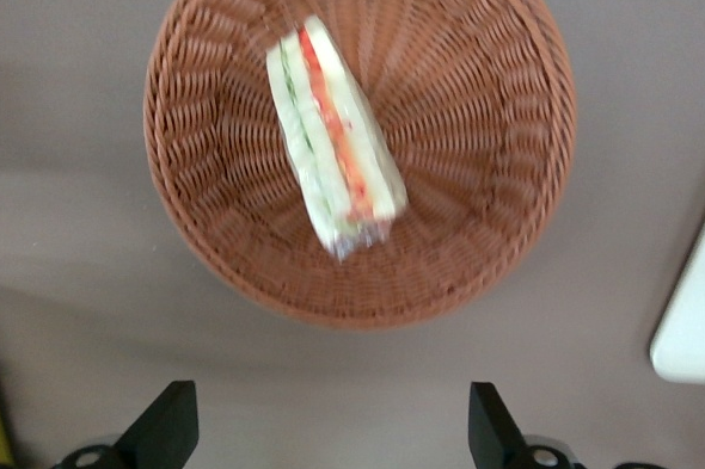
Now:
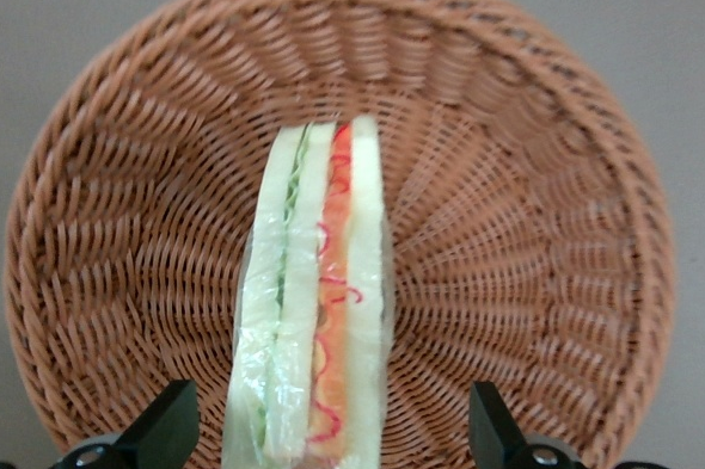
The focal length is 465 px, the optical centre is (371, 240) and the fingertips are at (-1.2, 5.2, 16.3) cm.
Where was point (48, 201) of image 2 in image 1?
[167, 161]
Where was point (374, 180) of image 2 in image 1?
[332, 55]
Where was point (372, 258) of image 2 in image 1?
[348, 100]
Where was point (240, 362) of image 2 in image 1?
[304, 186]
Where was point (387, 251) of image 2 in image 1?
[356, 93]
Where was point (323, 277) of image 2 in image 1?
[326, 124]
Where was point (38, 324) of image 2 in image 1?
[198, 231]
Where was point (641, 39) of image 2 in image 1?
out of view
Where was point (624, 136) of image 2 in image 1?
out of view
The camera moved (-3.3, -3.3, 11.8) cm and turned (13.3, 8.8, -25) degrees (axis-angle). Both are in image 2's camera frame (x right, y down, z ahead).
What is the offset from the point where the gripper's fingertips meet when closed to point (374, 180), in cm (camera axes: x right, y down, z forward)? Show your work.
Same point in image 1: (332, 55)
Lens distortion: small
Without the rotation = (332, 55) rotated by (-13.3, -8.8, 25) degrees = (321, 153)
Disparity in x = 321 − 374 = -53 px
Pixels from centre = 321 − 371 = -50 px
Depth = (focal length × move right − pixels from centre × move ahead) ÷ disparity = (465 × (-3.3) − (-50) × 11.8) ÷ (-53) = (-1534.5 − (-590)) ÷ (-53) = -944.5 ÷ (-53) = 17.8 cm
Right of the camera = (x − centre x) × depth ÷ focal length = (374 − 371) × 17.8 ÷ 465 = 0.1 cm
Down from the camera = (y − centre y) × depth ÷ focal length = (180 − 240) × 17.8 ÷ 465 = -2.3 cm
From the fingertips = (right, down, depth) − fingertips = (0.1, -2.3, 17.8) − (-1.2, 5.2, 16.3) = (1.3, -7.5, 1.5) cm
Would the fingertips close on that exact spot? no
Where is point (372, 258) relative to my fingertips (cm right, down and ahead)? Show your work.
Same point in image 1: (348, 100)
Lens distortion: small
Without the rotation = (348, 100) rotated by (-13.3, -8.8, 25) degrees = (317, 196)
Disparity in y = 196 − 258 = -62 px
Pixels from centre = 196 − 240 = -44 px
Depth = (focal length × move down − pixels from centre × move ahead) ÷ disparity = (465 × (-3.3) − (-44) × 11.8) ÷ (-62) = (-1534.5 − (-519.2)) ÷ (-62) = -1015.3 ÷ (-62) = 16.4 cm
Right of the camera = (x − centre x) × depth ÷ focal length = (372 − 371) × 16.4 ÷ 465 = 0.0 cm
Down from the camera = (y − centre y) × depth ÷ focal length = (258 − 240) × 16.4 ÷ 465 = 0.6 cm
From the fingertips = (right, down, depth) − fingertips = (0.0, 0.6, 16.4) − (-1.2, 5.2, 16.3) = (1.2, -4.6, 0.1) cm
Would the fingertips close on that exact spot? no
